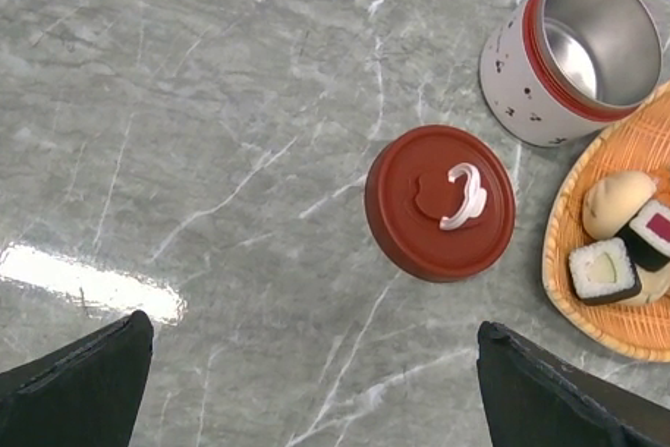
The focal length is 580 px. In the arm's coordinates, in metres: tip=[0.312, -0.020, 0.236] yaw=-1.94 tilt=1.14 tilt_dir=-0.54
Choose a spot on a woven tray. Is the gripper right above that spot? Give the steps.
Woven tray: pixel (667, 134)
Going straight down, the gripper lands at: (202, 366)
Offset right in the picture ≈ 0.360 m
Offset up in the picture ≈ 0.196 m
Picture right, in the arm's axes = (cos(yaw), sin(yaw)) = (cos(-1.94), sin(-1.94)) = (-0.361, -0.933)
Picture up, in the arm's axes = (-sin(yaw), cos(yaw)) = (0.933, -0.361)
Move = offset right × picture right + offset up × picture up = 0.360 × (-0.361, -0.933) + 0.196 × (0.933, -0.361) = (0.053, -0.407) m
Goal = tip + move = (0.312, -0.020) + (0.053, -0.407) = (0.365, -0.427) m
Distance to move = √(0.053² + (-0.407)²) = 0.410 m
Lined up (within 0.02 m)? 0.410 ≥ 0.02, so no
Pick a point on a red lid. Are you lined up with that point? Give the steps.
Red lid: pixel (411, 192)
Going straight down, the gripper lands at: (202, 366)
Offset right in the picture ≈ 0.134 m
Offset up in the picture ≈ 0.124 m
Picture right, in the arm's axes = (cos(yaw), sin(yaw)) = (cos(-1.94), sin(-1.94)) = (-0.361, -0.933)
Picture up, in the arm's axes = (-sin(yaw), cos(yaw)) = (0.933, -0.361)
Move = offset right × picture right + offset up × picture up = 0.134 × (-0.361, -0.933) + 0.124 × (0.933, -0.361) = (0.067, -0.170) m
Goal = tip + move = (0.312, -0.020) + (0.067, -0.170) = (0.379, -0.190) m
Distance to move = √(0.067² + (-0.170)²) = 0.183 m
Lined up (within 0.02 m)? 0.183 ≥ 0.02, so no
